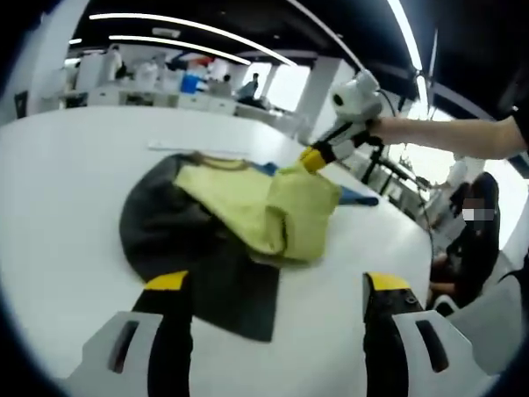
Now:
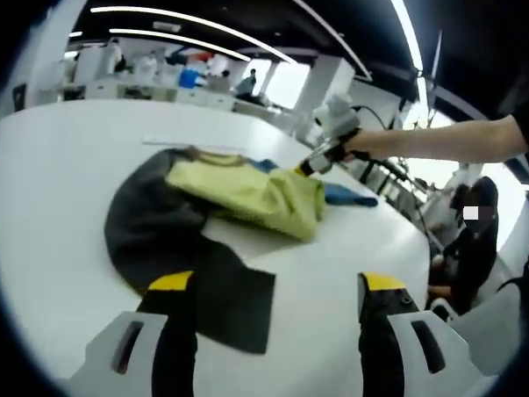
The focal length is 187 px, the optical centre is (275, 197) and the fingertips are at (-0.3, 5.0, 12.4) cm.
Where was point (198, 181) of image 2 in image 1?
[205, 184]
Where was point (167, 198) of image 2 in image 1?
[176, 200]
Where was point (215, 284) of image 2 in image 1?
[222, 278]
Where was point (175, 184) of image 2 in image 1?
[182, 187]
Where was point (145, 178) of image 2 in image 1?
[154, 182]
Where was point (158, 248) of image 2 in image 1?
[170, 246]
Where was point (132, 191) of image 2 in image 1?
[143, 194]
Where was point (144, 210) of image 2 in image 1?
[155, 211]
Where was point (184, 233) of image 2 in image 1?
[193, 232]
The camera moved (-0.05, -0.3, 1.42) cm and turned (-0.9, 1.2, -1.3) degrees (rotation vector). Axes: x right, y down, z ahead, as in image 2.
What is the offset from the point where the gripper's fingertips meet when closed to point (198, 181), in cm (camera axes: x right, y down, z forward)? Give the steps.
Same point in image 1: (205, 184)
Lens distortion: small
With the camera's turn undone = (205, 184) rotated by (0.9, -1.2, 1.3) degrees = (201, 179)
Shift in x = 201 - 198 = 3 px, too small to triangulate
Depth by eye ≈ 25.8 cm
Right of the camera ≈ -11.3 cm
Down from the camera ≈ -2.4 cm
Offset = (right, down, depth) - fingertips = (-11.3, -2.4, 25.8) - (-0.3, 5.0, 12.4) = (-11.0, -7.4, 13.4) cm
If I closed now, would that point be between the fingertips? no
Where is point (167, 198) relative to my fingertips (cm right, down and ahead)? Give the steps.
Same point in image 1: (176, 200)
Lens distortion: too large to triangulate
Depth by eye ≈ 18.6 cm
Right of the camera ≈ -12.2 cm
Down from the camera ≈ 0.1 cm
Offset = (right, down, depth) - fingertips = (-12.2, 0.1, 18.6) - (-0.3, 5.0, 12.4) = (-11.9, -4.9, 6.2) cm
If I closed now, would that point be between the fingertips? no
